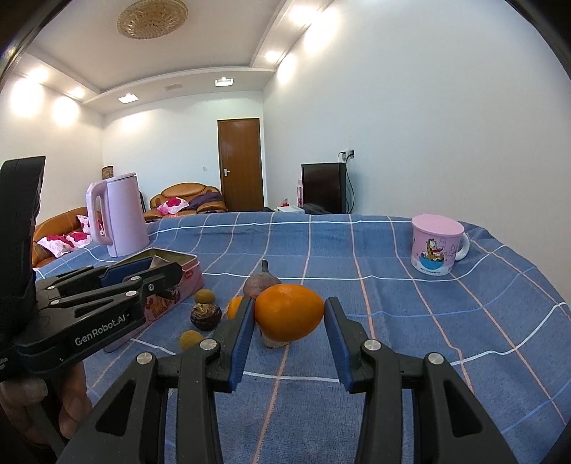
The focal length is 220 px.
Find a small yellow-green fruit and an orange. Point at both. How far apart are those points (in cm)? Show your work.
Small yellow-green fruit: pixel (189, 339), depth ≈ 18.7 cm
Orange: pixel (288, 311), depth ≈ 10.8 cm
Offset in the image plane ≈ 11.4 cm
Depth offset = 18.7 - 10.8 = 7.9 cm
Total distance = √(offset in the image plane² + depth offset²) = √(11.4² + 7.9²) = 13.9 cm
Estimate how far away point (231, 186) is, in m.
4.272
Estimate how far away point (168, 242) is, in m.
0.524
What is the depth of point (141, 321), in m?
0.097
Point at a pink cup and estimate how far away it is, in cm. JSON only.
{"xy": [437, 236], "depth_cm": 28.9}
